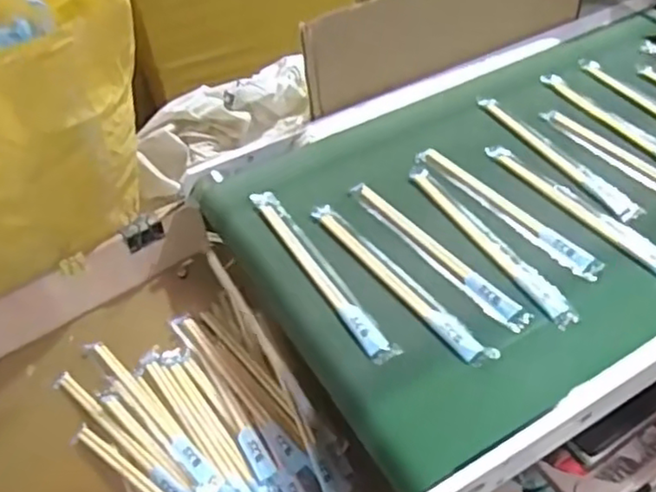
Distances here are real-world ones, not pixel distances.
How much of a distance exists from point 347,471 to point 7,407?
33.8 centimetres

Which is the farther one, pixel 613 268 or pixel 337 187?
pixel 337 187

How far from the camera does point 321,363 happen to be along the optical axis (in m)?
0.56

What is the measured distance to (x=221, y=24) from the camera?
1.16 metres

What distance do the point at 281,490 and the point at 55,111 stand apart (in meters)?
0.38

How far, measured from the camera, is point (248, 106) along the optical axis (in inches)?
41.85

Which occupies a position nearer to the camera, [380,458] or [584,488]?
[380,458]

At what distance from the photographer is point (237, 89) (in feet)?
3.47

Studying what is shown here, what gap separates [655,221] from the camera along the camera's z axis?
2.037ft

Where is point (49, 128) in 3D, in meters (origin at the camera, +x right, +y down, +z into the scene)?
(-0.237, -0.100, 0.576)

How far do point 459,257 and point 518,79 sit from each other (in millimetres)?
289

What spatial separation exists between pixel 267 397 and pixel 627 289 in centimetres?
33.9

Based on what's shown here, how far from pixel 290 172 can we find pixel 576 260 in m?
0.29

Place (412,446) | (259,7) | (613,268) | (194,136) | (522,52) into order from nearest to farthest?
(412,446), (613,268), (522,52), (194,136), (259,7)

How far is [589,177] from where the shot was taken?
667 mm

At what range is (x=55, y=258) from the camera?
0.69 metres

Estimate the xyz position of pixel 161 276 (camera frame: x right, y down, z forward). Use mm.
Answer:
(-187, 35, 756)

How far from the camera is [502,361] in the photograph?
52.8 centimetres

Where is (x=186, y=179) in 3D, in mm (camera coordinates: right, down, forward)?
(-148, -70, 708)

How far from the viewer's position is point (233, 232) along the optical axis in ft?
2.19

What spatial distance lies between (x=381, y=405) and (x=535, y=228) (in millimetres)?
227

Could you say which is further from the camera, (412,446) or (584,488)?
(584,488)

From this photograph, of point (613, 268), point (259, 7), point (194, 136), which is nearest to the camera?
point (613, 268)
